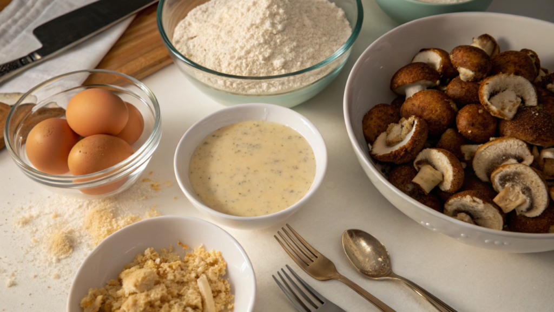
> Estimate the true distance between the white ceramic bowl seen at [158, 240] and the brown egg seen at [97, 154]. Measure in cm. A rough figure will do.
about 9 centimeters
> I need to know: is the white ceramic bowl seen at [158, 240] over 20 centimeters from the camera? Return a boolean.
true
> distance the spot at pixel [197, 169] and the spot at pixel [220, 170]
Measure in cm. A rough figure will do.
about 2 centimeters
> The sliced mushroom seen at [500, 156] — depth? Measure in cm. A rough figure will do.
about 38 centimeters
